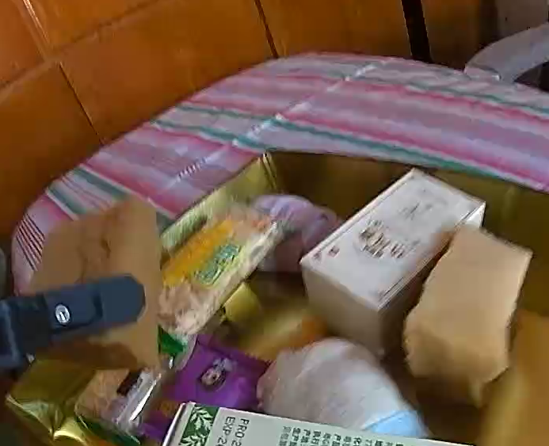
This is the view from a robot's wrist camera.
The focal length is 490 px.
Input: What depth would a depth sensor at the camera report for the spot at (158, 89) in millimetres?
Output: 853 mm
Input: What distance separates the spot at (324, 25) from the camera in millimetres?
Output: 1000 mm
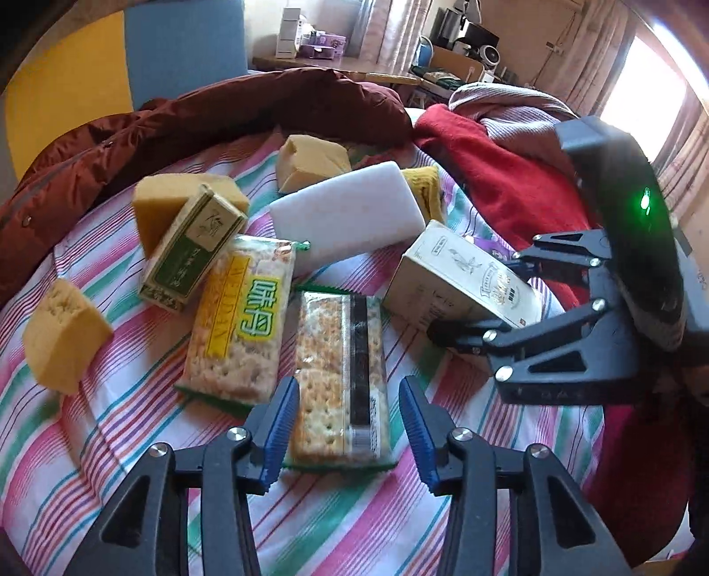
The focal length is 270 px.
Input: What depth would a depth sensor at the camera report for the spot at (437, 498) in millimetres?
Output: 120 mm
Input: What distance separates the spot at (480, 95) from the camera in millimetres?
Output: 284 mm
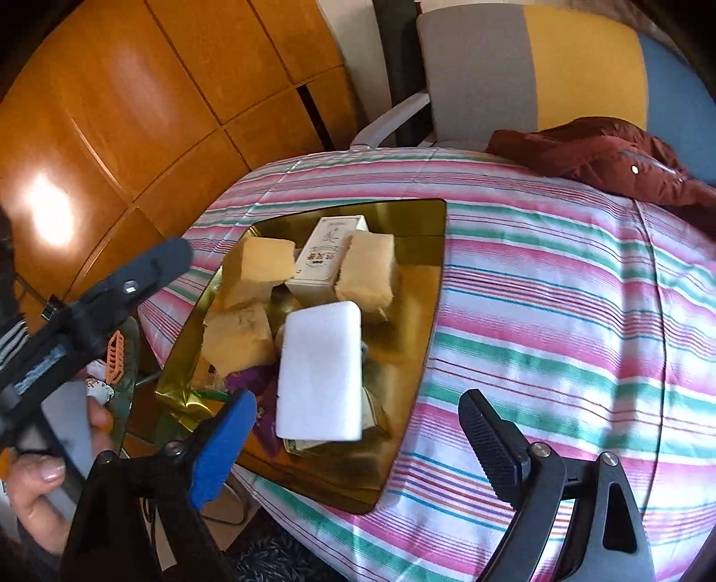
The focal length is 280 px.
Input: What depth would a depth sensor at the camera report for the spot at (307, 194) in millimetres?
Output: 458 mm
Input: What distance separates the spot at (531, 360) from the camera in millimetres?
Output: 184 mm
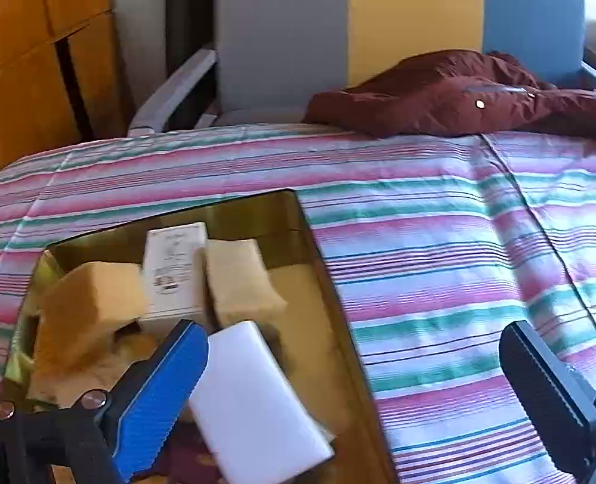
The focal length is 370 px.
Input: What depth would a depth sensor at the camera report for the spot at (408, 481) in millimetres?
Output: 191 mm
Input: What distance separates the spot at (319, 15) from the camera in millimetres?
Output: 840 mm
